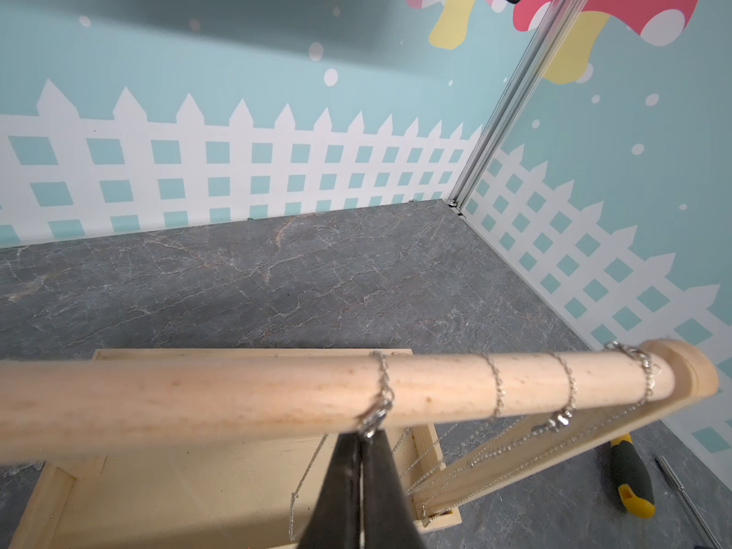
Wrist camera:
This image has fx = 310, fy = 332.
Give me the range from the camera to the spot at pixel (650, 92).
Close to 18.4 in.
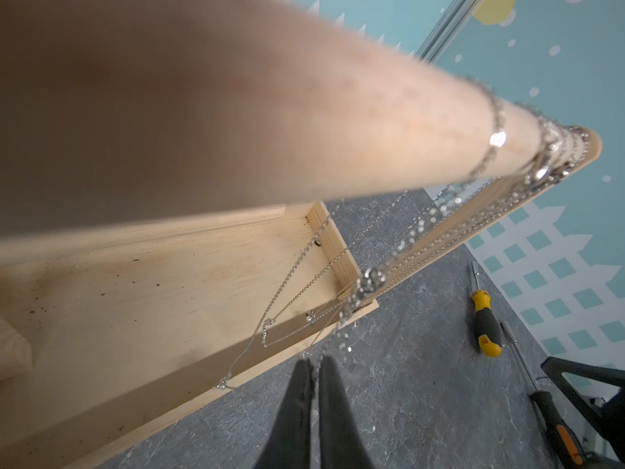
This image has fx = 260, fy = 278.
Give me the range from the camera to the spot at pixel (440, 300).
Close to 16.7 in.
